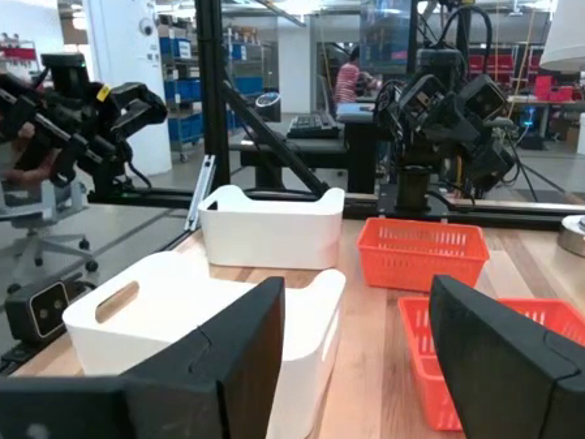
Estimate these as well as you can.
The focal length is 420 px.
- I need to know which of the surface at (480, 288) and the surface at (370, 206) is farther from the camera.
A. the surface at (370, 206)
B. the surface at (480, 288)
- A. the surface at (370, 206)
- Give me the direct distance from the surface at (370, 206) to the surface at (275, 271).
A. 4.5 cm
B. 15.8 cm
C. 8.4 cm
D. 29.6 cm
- D. 29.6 cm
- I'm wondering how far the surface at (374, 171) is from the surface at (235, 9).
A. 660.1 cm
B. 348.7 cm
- B. 348.7 cm
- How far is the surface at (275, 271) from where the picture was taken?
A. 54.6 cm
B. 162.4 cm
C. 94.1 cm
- A. 54.6 cm
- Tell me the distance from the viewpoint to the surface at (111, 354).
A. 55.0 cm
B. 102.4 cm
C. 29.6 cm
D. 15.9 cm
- C. 29.6 cm
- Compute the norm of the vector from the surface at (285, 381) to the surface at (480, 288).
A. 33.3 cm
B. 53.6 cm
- A. 33.3 cm
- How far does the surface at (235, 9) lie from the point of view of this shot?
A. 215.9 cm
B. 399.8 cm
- B. 399.8 cm
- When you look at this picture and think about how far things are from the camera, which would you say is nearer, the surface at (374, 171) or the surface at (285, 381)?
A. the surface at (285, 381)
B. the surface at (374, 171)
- A. the surface at (285, 381)
